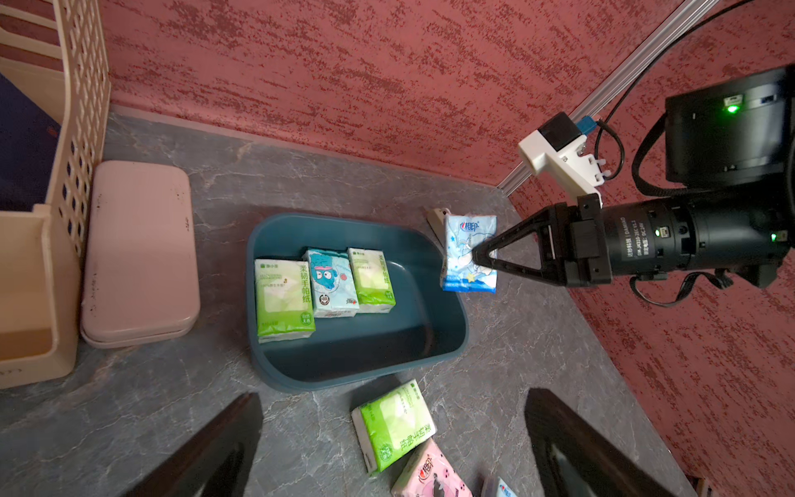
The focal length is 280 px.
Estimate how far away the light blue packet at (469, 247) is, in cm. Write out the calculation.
Actual size ≈ 7.2 cm
Edges: (468, 291), (470, 215)
Size in pixels = √((470 − 468)² + (291 − 215)²) = 76 px
Depth = focal length × actual size ÷ size in pixels = 280 × 7.2 ÷ 76 = 26.5 cm
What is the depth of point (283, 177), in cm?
39.9
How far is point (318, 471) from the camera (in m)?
0.241
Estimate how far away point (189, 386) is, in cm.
22.6
